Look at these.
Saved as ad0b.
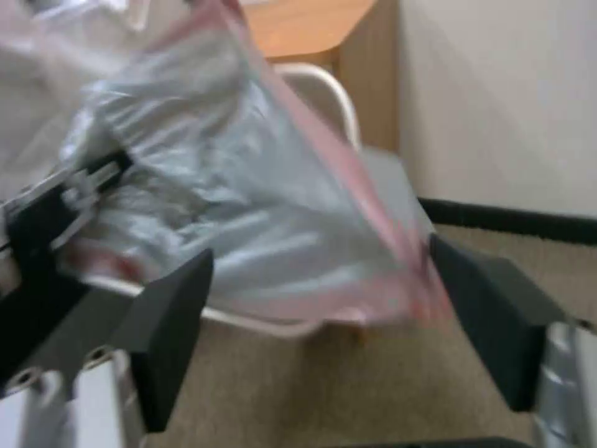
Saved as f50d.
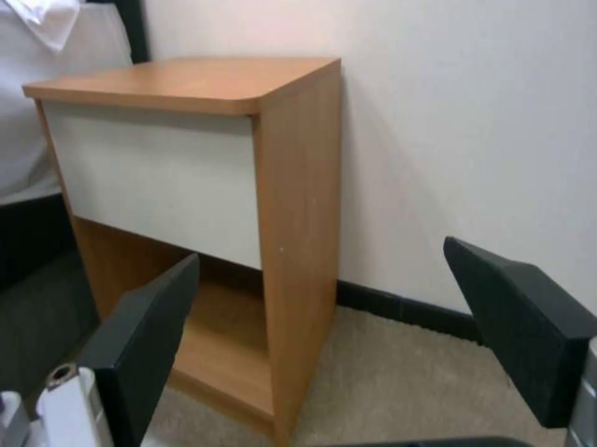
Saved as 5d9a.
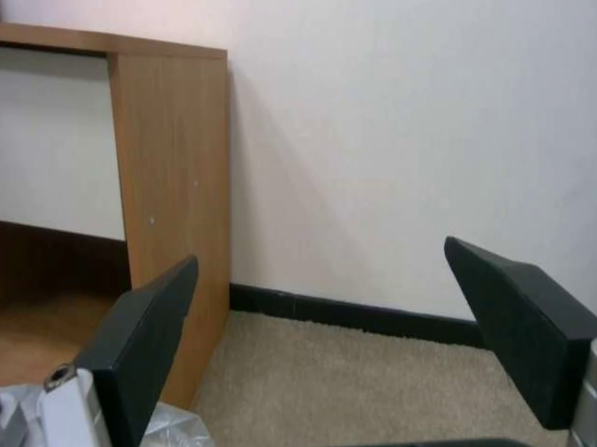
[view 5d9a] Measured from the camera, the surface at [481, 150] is 22.1 in away.
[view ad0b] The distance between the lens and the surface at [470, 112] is 24.2 in.
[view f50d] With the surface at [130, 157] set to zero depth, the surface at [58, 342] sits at 8.5 in.
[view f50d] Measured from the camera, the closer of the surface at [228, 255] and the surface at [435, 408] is the surface at [228, 255].
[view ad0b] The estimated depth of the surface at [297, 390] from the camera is 22.7 in.
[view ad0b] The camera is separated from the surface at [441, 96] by 24.6 in.
